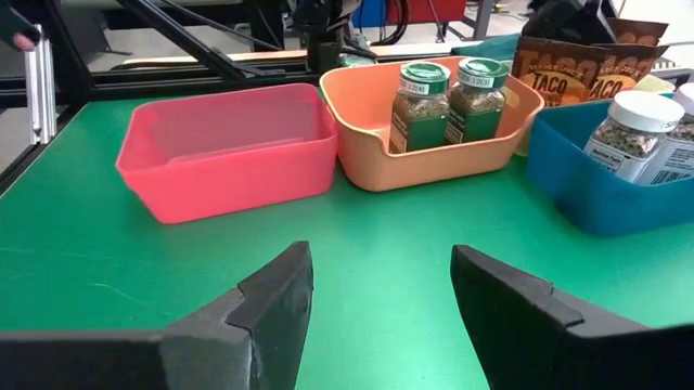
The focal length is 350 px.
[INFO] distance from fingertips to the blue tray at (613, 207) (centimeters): 26
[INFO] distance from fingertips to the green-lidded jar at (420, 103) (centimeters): 23
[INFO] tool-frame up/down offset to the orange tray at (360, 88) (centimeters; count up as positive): 3
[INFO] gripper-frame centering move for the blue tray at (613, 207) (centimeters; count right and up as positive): (20, -5)
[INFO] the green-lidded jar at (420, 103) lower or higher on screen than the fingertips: higher
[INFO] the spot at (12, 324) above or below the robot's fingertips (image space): below
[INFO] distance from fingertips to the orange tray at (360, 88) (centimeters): 33
